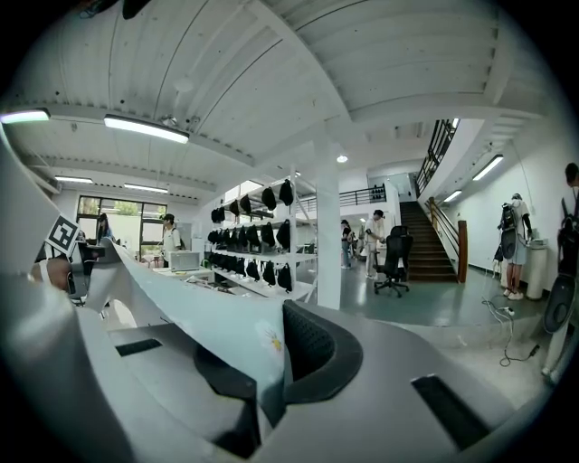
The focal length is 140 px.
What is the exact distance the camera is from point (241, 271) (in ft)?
5.430

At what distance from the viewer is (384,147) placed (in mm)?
4630

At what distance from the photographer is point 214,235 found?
2237 mm

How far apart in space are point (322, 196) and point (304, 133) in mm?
1066

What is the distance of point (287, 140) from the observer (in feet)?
6.472

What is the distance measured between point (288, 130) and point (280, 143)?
0.972ft

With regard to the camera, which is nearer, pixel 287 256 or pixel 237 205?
pixel 287 256

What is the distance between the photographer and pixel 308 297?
4.762 feet

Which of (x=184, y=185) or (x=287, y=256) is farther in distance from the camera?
(x=184, y=185)

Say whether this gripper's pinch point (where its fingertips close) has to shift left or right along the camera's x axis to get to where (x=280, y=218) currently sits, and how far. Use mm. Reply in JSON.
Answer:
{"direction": "left", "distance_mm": 73}

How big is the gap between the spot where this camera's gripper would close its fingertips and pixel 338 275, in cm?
162.7

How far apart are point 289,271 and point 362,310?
1.190 metres

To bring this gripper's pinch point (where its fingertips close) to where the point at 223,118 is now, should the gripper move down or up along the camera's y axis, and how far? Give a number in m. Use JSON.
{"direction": "up", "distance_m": 1.612}

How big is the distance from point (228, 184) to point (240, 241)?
2.207m

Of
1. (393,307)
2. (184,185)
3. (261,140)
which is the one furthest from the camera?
(184,185)

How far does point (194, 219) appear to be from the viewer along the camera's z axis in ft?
15.075

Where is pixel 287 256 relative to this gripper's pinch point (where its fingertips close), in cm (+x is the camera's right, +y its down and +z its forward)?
(-0.1, 23.3, 149.6)

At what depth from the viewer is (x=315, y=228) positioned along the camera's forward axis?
1677mm

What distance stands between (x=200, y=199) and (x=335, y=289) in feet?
17.641

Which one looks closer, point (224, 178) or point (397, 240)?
point (397, 240)

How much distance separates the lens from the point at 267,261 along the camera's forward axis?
1.440 meters

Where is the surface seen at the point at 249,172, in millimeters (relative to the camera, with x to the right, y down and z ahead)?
(-810, -1258, 2680)

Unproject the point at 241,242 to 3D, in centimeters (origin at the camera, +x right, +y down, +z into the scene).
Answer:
(-60.7, 13.7, 172.2)

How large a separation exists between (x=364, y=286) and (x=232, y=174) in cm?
385.5

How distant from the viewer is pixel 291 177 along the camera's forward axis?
129.7 centimetres

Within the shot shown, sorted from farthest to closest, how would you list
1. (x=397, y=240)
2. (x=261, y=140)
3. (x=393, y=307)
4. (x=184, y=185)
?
(x=184, y=185) → (x=261, y=140) → (x=397, y=240) → (x=393, y=307)

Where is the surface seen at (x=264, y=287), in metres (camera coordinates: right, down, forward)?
(-0.288, 0.679, 1.615)
